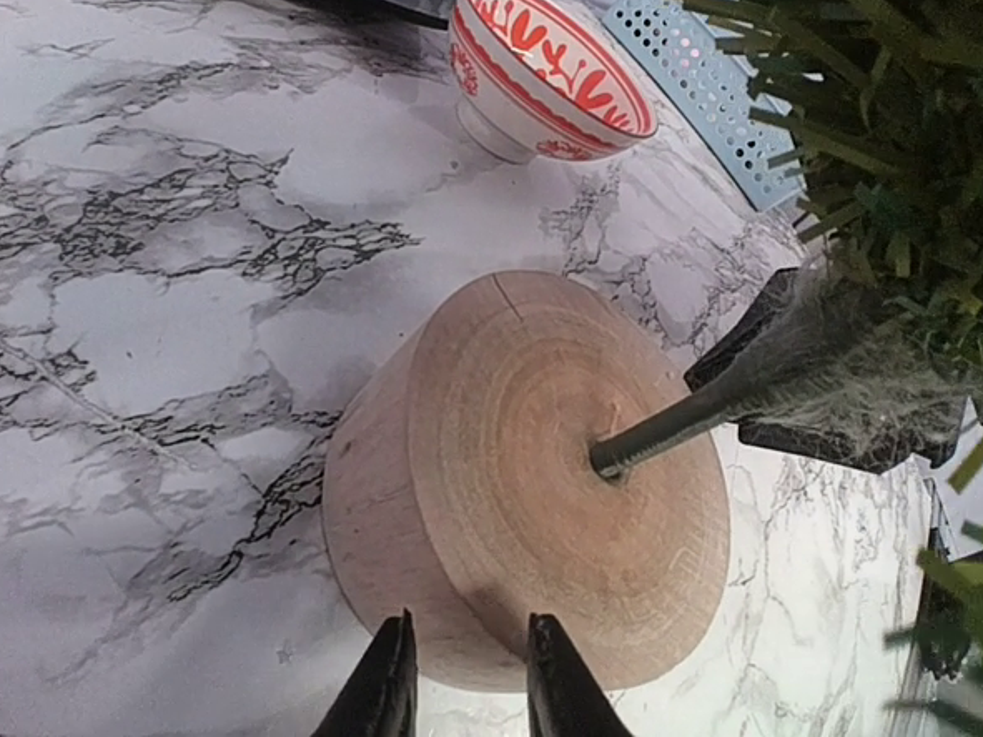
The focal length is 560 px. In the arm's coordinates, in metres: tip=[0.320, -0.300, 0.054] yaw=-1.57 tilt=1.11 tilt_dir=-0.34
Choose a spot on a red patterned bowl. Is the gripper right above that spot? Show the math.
Red patterned bowl: pixel (549, 92)
Where the gripper would land: (471, 640)
Offset right in the image ≈ 0.029 m
Offset up in the image ≈ 0.183 m
Image right, in the arm's axes = (cos(yaw), sin(yaw)) = (cos(-1.57), sin(-1.57)) = (0.001, -1.000)
Image up, in the arm's axes = (-sin(yaw), cos(yaw)) = (1.000, 0.001)
Move = offset right × image right + offset up × image up = 0.029 × (0.001, -1.000) + 0.183 × (1.000, 0.001) = (0.183, -0.029) m
New position = tip + move = (0.320, -0.300) + (0.183, -0.029) = (0.503, -0.329) m
Length of the move = √(0.183² + (-0.029)²) = 0.185 m
Lined up (within 0.02 m)? 0.185 ≥ 0.02, so no
